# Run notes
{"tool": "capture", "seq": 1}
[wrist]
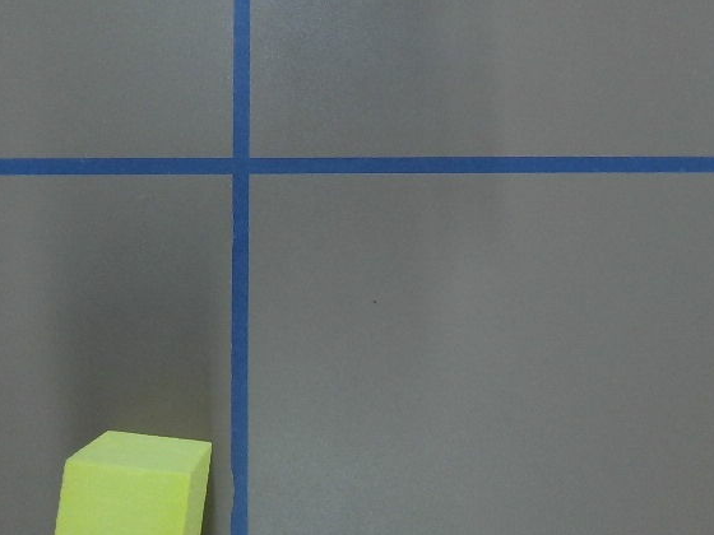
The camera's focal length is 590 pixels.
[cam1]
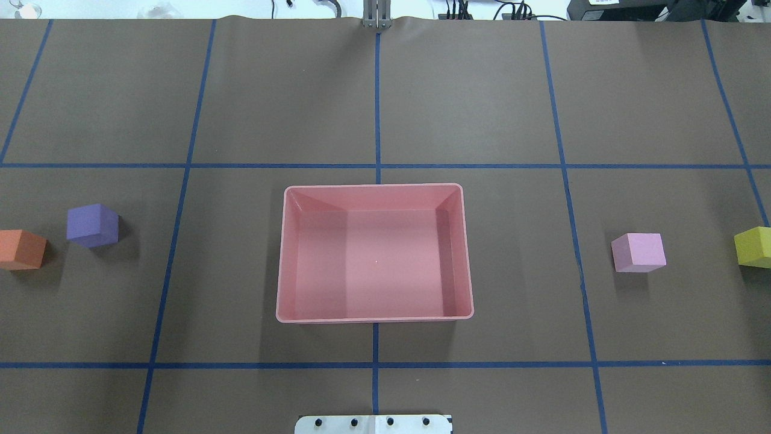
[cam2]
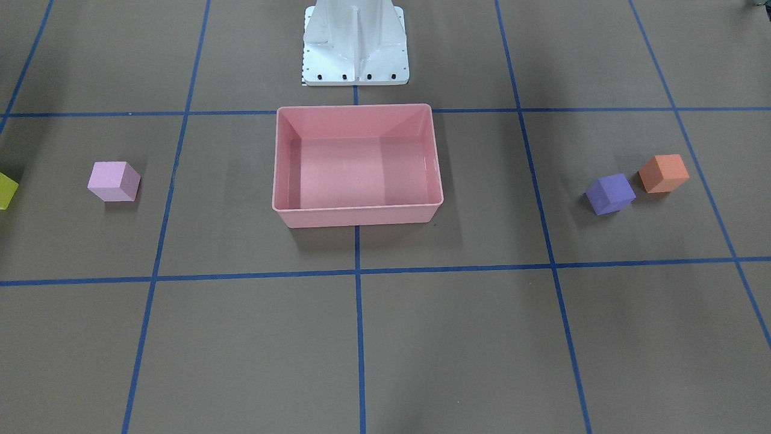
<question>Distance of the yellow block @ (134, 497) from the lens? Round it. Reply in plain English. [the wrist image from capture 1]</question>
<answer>Roughly 28 cm.</answer>
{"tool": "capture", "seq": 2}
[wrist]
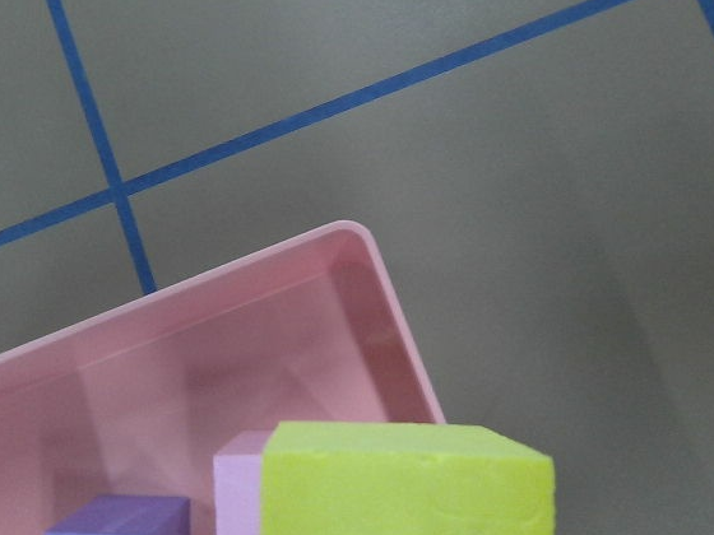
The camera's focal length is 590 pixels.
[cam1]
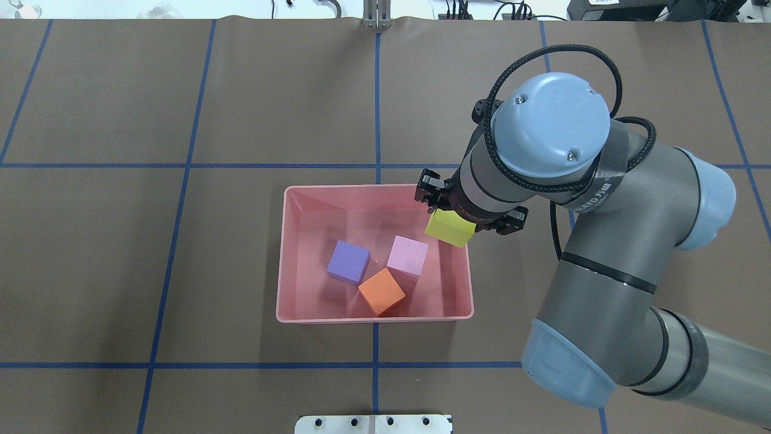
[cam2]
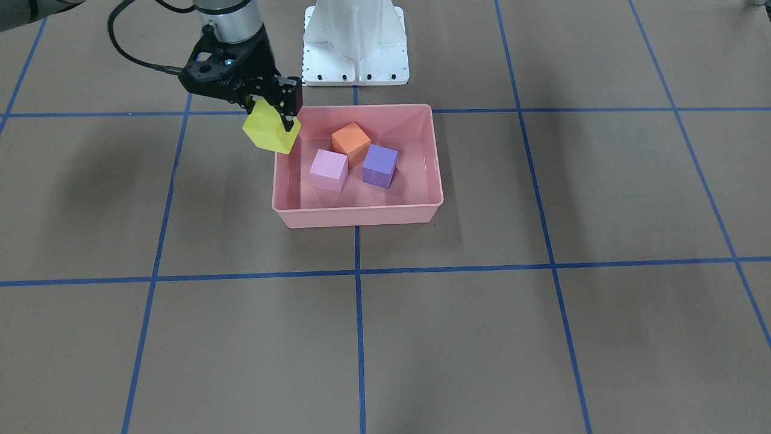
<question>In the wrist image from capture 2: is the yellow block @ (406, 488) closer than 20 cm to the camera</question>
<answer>yes</answer>
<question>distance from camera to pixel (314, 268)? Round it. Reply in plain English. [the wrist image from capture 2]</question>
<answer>About 35 cm.</answer>
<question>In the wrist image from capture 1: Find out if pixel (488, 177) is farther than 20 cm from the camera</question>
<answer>yes</answer>
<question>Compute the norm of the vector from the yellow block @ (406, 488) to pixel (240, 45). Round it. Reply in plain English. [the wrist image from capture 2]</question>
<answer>~35 cm</answer>
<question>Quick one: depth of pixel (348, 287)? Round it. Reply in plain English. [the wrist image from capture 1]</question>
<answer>About 36 cm.</answer>
